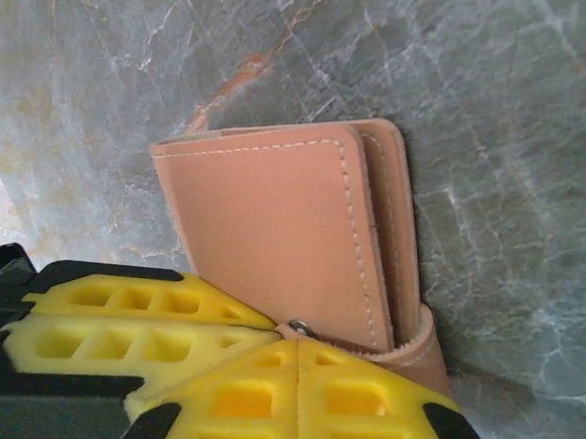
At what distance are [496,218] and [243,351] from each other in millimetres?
62

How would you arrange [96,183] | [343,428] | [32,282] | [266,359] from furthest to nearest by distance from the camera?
[96,183]
[32,282]
[266,359]
[343,428]

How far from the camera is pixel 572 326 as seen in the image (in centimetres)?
6.7

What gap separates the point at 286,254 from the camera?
9.1 centimetres

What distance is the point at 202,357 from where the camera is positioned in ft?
0.298

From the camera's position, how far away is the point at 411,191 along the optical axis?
3.13 inches

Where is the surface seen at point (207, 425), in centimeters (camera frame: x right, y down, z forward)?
(-1.3, 3.0, 5.9)

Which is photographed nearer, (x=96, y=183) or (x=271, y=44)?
(x=271, y=44)

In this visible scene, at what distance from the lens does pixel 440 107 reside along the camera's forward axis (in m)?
0.068

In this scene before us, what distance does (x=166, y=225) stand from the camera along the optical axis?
178mm

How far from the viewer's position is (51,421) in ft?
0.254

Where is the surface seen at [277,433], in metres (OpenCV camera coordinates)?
(-0.002, 0.031, 0.057)

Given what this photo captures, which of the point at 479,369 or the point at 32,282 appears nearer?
the point at 479,369

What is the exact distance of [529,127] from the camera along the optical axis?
60 millimetres

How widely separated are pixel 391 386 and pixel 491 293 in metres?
0.027

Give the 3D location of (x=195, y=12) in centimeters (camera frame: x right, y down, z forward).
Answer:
(-2.6, -5.6, 10.5)

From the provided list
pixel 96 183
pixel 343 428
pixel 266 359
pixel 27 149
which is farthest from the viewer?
pixel 27 149

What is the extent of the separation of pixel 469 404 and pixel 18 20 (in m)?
0.272

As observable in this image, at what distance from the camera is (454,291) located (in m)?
0.082

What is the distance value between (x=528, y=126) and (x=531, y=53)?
0.011 m

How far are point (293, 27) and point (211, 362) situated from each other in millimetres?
76

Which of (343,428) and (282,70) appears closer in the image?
(343,428)

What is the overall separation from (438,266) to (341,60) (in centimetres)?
4.7
